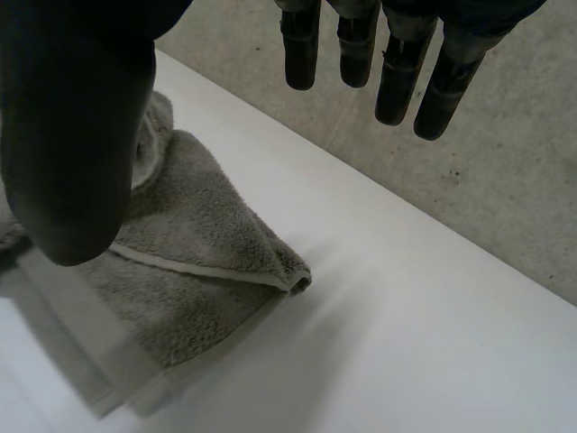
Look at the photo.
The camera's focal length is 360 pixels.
For point (441, 300) and point (334, 151), whose distance to the camera is larger? -> Point (334, 151) sits farther back.
What distance separates point (193, 377) from the camera? In cm, please. -> 27.3 cm or so.
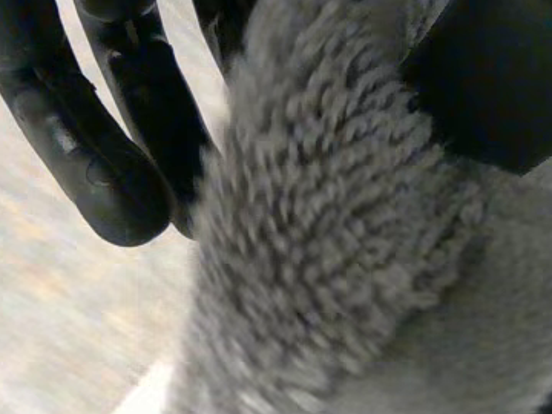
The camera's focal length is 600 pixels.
What distance separates point (5, 169) from the camera? In cm, please. -> 59.3 cm or so.
